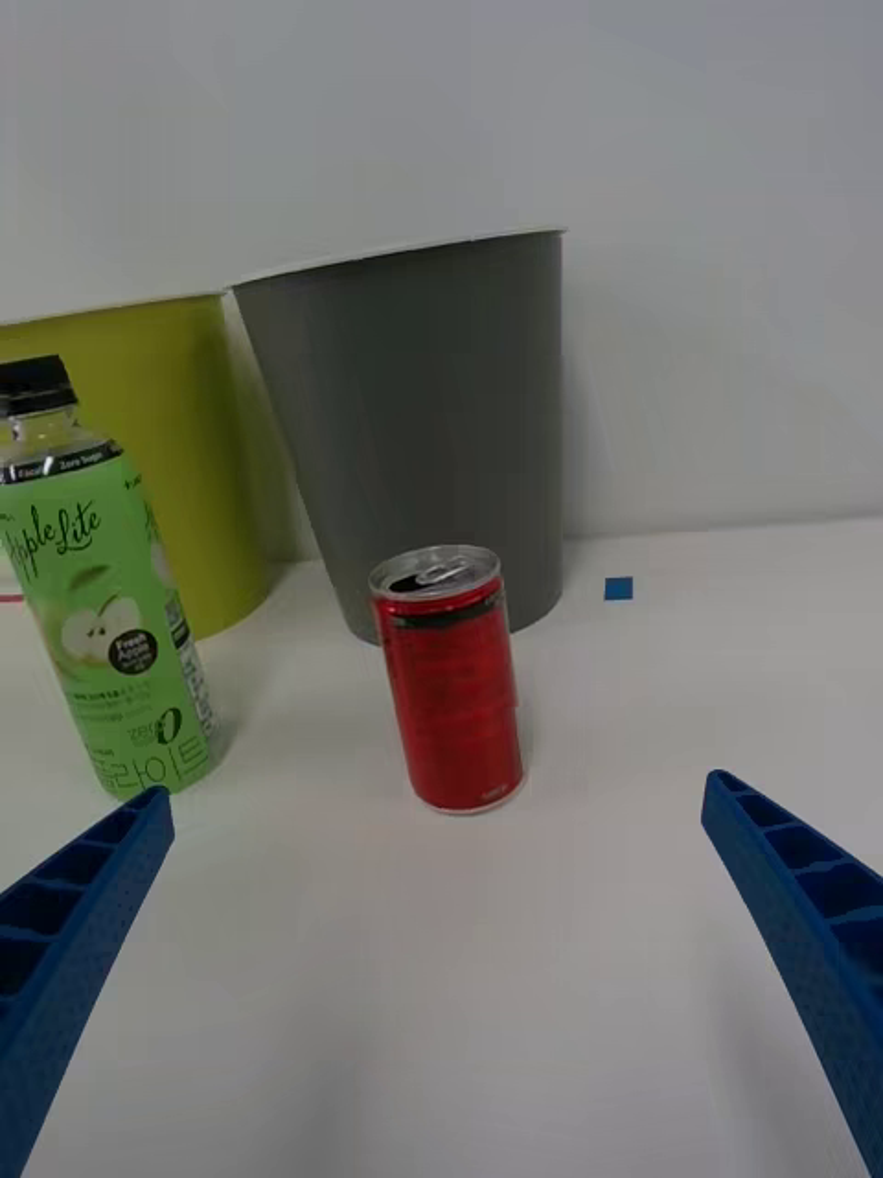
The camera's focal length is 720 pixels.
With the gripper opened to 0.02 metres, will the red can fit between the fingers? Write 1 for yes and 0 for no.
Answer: 0
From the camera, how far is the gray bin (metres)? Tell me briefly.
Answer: Estimated at 0.385 metres.
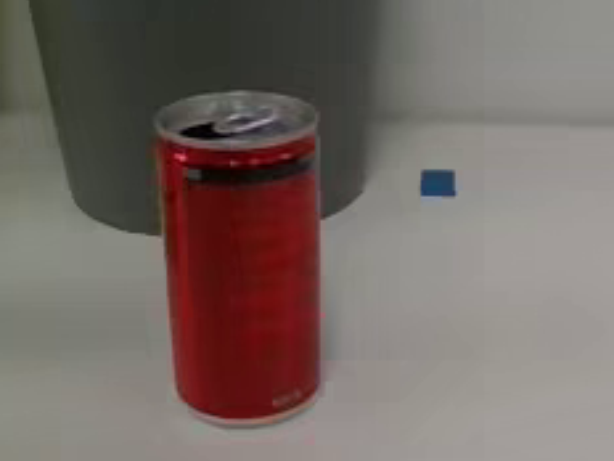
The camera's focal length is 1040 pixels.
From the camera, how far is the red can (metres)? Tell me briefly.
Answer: Estimated at 0.324 metres.
